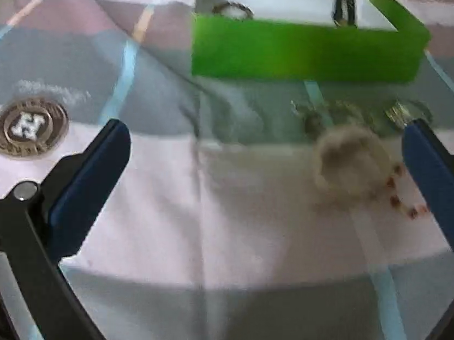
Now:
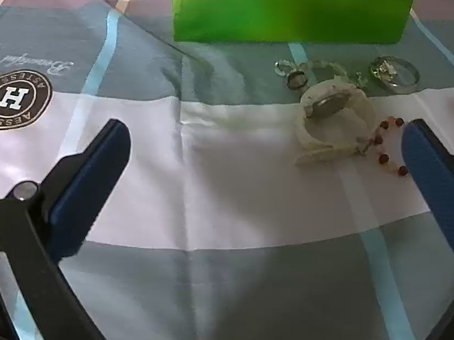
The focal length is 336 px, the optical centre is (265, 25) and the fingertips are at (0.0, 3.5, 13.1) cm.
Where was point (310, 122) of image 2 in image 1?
[326, 167]
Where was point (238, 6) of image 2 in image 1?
[256, 45]
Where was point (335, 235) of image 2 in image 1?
[346, 275]
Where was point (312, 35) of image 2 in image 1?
[328, 75]
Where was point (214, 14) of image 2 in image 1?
[232, 52]
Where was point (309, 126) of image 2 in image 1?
[325, 170]
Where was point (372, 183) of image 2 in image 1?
[384, 225]
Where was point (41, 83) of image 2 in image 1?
[56, 112]
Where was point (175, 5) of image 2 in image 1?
[194, 41]
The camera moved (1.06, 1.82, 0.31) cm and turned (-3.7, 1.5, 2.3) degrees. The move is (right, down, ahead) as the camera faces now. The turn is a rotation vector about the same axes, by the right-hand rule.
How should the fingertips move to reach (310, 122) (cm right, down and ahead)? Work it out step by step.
Same point in image 1: (326, 167)
Lens distortion: too large to triangulate
Estimated depth ≈ 25.4 cm
Right of the camera ≈ 3.5 cm
Down from the camera ≈ 7.6 cm
From the fingertips = (right, down, depth) − fingertips = (3.5, 7.6, 25.4) − (0.0, 3.5, 13.1) = (3.5, 4.1, 12.3) cm
If I closed now, would that point be between the fingertips? no
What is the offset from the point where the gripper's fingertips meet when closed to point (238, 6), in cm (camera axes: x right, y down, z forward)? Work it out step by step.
Same point in image 1: (256, 45)
Lens distortion: small
Without the rotation = (256, 45) rotated by (3.7, -1.5, -2.3) degrees = (248, 24)
Shift in y = 24 − 6 = 18 px
Pixels from centre = 24 − 25 = -1 px
Depth = (focal length × move down − pixels from centre × move ahead) ÷ shift = (336 × 1.82 − (-1) × 0.31) ÷ 18 = (611.52 − (-0.31)) ÷ 18 = 611.83 ÷ 18 = 34.0 cm
Right of the camera = (x − centre x) × depth ÷ focal length = (238 − 265) × 34.0 ÷ 336 = -2.7 cm
Down from the camera = (y − centre y) × depth ÷ focal length = (6 − 25) × 34.0 ÷ 336 = -1.9 cm
From the fingertips = (right, down, depth) − fingertips = (-2.7, -1.9, 34.0) − (0.0, 3.5, 13.1) = (-2.7, -5.4, 20.9) cm
If I closed now, would that point be between the fingertips? no
